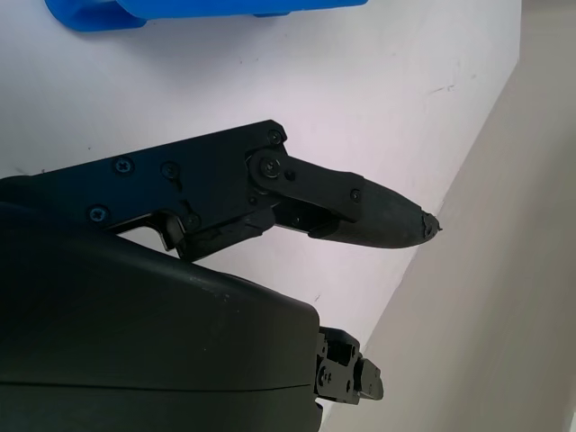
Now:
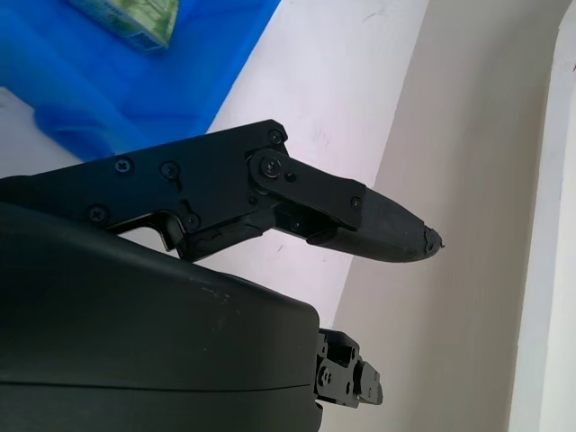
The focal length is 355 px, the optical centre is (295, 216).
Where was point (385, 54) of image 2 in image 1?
[451, 129]
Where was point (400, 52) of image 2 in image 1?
[467, 129]
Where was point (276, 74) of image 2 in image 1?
[322, 137]
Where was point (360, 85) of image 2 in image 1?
[416, 158]
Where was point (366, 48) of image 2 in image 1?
[431, 120]
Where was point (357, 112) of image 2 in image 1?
[408, 186]
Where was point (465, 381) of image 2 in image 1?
out of view
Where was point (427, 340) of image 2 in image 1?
out of view
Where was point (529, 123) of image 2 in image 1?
out of view
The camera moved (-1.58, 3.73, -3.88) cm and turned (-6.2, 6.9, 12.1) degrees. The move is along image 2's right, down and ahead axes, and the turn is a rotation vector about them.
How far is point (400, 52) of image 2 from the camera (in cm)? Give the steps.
In image 1: (467, 129)
Lens distortion: small
With the camera's turn undone = (467, 129) rotated by (6.2, -6.9, -12.1) degrees = (397, 62)
Disparity in y = 62 − 52 = 10 px
Pixels from centre = 62 − 216 = -154 px
Depth = (focal length × move down − pixels from centre × move ahead) ÷ disparity = (355 × 3.73 − (-154) × (-3.88)) ÷ 10 = (1324.15 − 597.52) ÷ 10 = 726.63 ÷ 10 = 72.7 cm
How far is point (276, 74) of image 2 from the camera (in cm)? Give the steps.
In image 1: (322, 137)
Lens distortion: small
With the camera's turn undone = (322, 137) rotated by (6.2, -6.9, -12.1) degrees = (258, 96)
Disparity in y = 96 − 74 = 22 px
Pixels from centre = 96 − 216 = -120 px
Depth = (focal length × move down − pixels from centre × move ahead) ÷ disparity = (355 × 3.73 − (-120) × (-3.88)) ÷ 22 = (1324.15 − 465.6) ÷ 22 = 858.55 ÷ 22 = 39.0 cm
